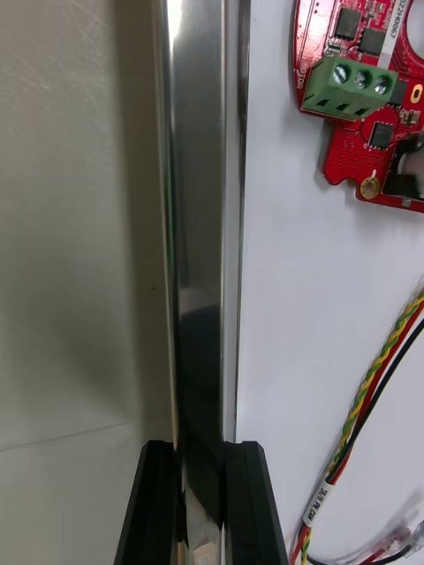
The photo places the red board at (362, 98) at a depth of 3.3 inches.
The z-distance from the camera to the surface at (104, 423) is 4.2 inches.
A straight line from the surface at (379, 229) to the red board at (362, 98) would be 1.7 inches long.
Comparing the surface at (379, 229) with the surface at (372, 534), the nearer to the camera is the surface at (379, 229).
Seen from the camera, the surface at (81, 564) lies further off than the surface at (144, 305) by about 1.0 inches.
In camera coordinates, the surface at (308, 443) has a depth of 5.3 inches.
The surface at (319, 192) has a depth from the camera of 4.0 inches.
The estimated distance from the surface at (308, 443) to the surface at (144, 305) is 3.5 inches.
